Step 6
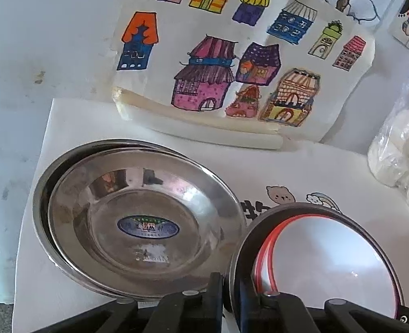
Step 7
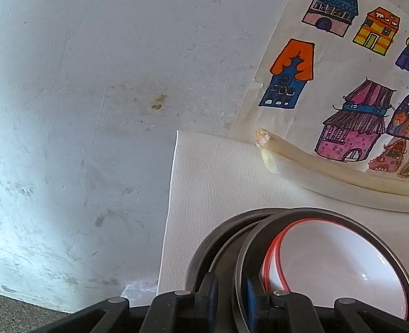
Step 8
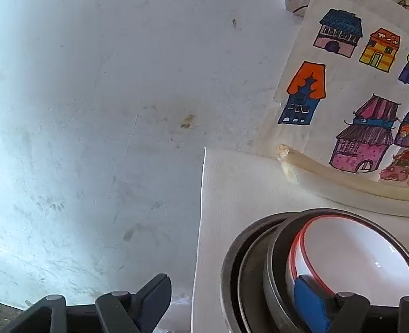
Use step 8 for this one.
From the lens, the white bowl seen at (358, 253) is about one hundred seventy millimetres away.
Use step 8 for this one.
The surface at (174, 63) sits three hundred two millimetres from the camera.
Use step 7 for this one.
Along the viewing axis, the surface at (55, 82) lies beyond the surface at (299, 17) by forty-seven millimetres.
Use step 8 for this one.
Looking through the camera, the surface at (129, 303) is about ninety-five millimetres away.
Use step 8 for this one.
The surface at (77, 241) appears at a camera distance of four hundred seventy-five millimetres.
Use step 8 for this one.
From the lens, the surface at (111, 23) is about two hundred seventy-seven millimetres away.
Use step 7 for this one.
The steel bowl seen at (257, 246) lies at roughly one hundred forty-eight millimetres from the camera.
